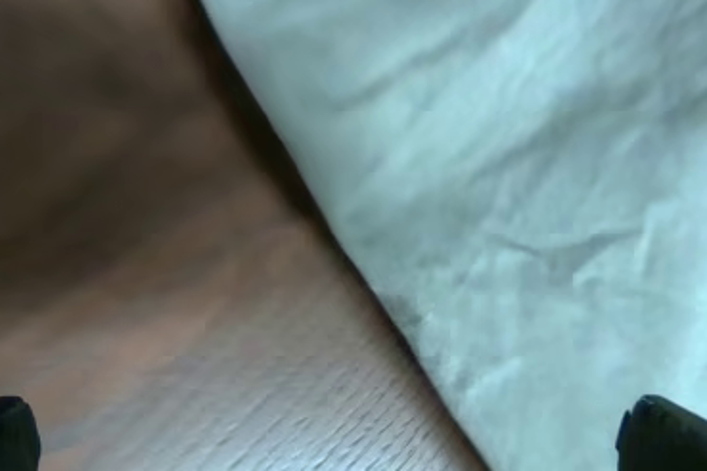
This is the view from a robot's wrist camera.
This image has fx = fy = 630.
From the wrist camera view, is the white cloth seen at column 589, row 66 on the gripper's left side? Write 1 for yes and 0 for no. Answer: 0
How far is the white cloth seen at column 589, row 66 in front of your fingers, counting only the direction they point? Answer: 153 mm
